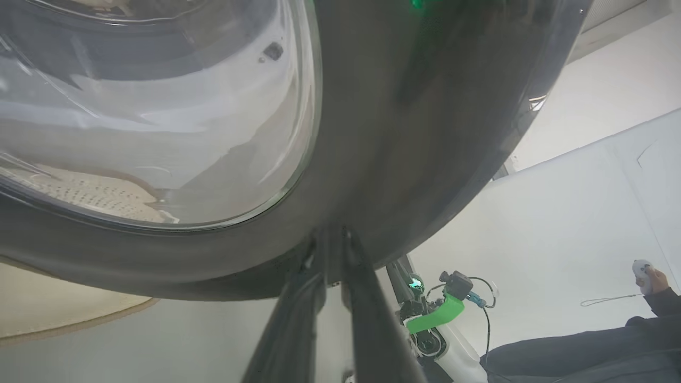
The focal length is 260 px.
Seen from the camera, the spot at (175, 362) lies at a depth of 47.5 centimeters.
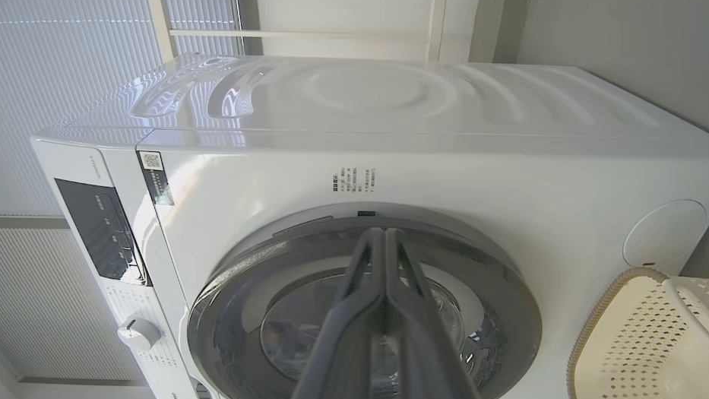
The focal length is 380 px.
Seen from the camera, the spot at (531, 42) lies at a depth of 89.6 centimeters.
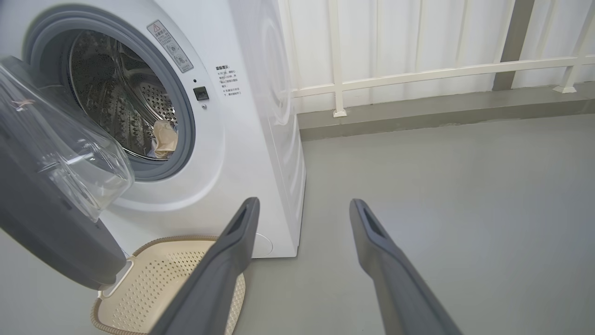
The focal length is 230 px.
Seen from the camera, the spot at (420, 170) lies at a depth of 82.6 centimeters.
